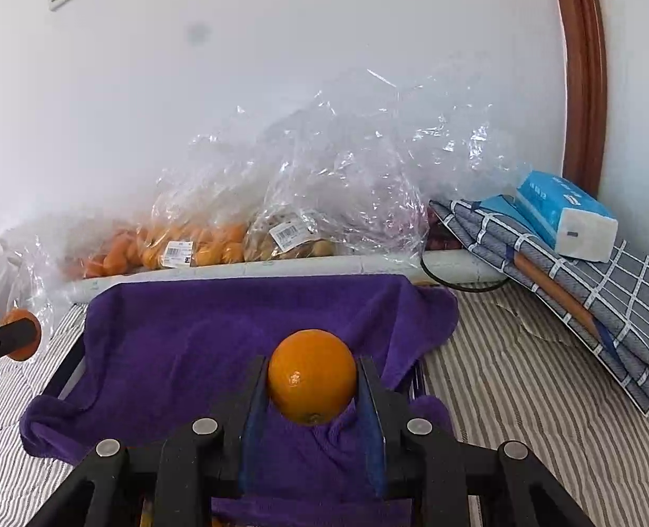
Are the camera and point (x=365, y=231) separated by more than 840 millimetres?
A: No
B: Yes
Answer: A: No
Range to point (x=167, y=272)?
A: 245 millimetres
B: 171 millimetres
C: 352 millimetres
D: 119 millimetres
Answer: C: 352 millimetres
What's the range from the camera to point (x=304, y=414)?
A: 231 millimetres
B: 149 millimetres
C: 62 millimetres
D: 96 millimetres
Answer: D: 96 millimetres
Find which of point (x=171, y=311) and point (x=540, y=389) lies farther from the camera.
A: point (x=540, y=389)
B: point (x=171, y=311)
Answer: B: point (x=171, y=311)
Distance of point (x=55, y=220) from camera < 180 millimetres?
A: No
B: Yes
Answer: A: No
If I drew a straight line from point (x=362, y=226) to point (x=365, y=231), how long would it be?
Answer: 8 millimetres
